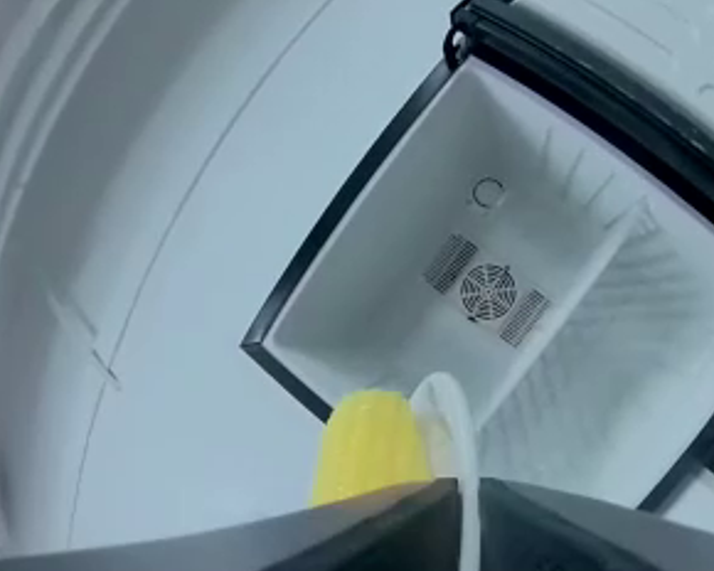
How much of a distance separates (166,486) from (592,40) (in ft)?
4.00

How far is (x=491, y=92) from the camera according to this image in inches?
15.76

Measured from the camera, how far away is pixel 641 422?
0.37m

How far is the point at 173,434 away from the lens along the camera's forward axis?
0.87m

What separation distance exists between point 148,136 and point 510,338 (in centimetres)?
97.7

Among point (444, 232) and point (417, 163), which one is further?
point (444, 232)

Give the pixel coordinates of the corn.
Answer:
(363, 454)

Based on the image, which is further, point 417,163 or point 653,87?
point 417,163

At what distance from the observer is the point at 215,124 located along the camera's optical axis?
0.83m

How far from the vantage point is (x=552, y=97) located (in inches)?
13.99

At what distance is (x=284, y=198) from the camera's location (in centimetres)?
74.1

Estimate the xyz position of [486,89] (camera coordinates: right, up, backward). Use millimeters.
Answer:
(141, 236, -395)

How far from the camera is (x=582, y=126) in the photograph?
0.36m

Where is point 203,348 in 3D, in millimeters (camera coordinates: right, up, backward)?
(-334, -131, -818)

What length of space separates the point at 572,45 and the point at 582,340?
413 mm

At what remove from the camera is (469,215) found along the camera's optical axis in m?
0.57

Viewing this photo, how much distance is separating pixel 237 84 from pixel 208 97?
0.09m

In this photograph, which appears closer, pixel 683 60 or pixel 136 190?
pixel 683 60
